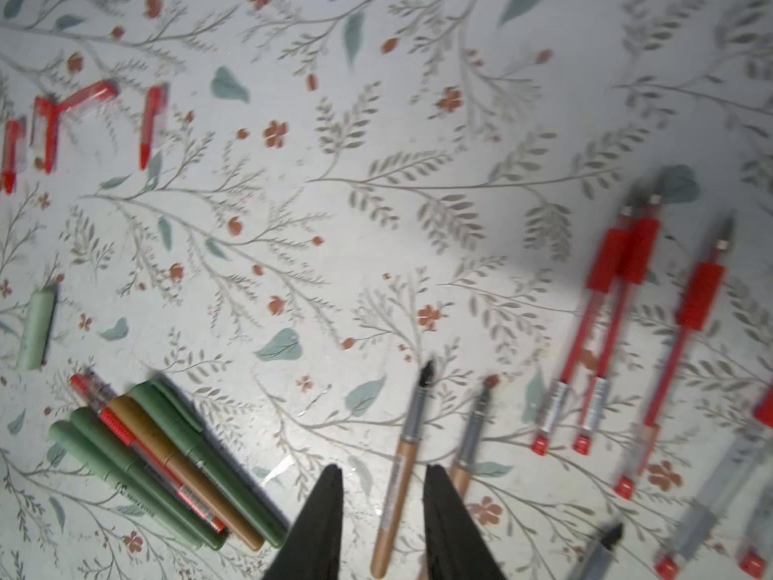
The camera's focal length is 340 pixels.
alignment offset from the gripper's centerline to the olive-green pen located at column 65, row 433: 9.2 inches to the left, 4.1 inches down
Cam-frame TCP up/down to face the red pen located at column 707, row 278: Up
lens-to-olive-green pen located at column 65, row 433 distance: 9.5 inches
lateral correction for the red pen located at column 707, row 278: Right
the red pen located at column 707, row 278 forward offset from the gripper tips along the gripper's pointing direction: 3.2 inches
